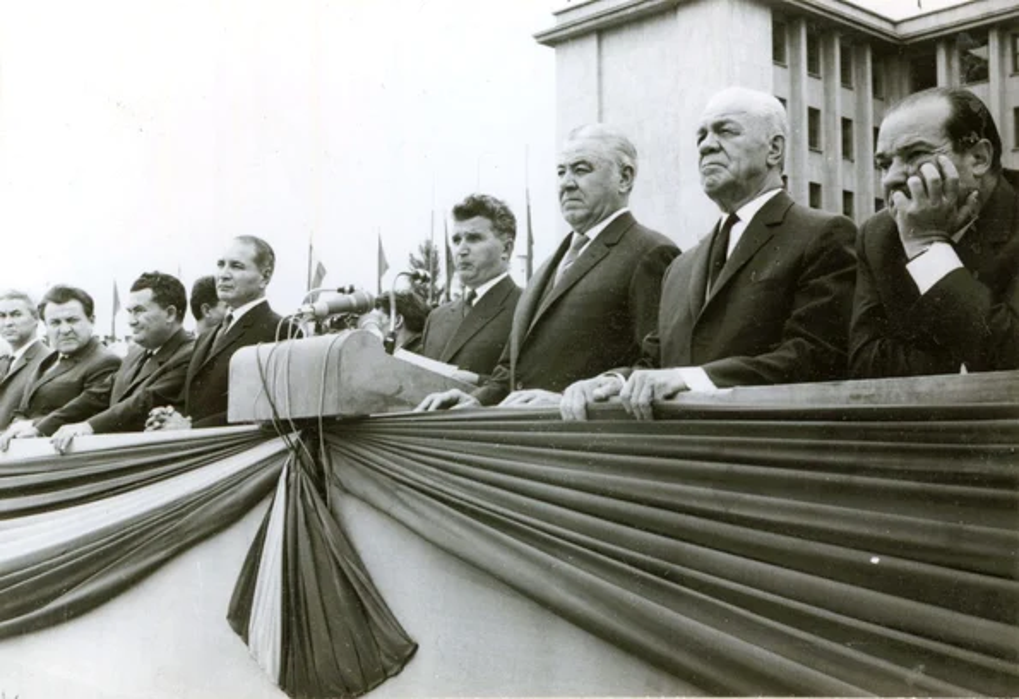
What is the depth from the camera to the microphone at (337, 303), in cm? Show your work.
Edges: (299, 309), (377, 299)
Actual span across the view: about 28.2 cm
Span in the image = sqrt((377 - 299)^2 + (309 - 299)^2) = 79 px
Focal length: about 1200 px
Depth = focal length * actual span / span in the image = 1200 * 28.2 / 79 = 428.4 cm
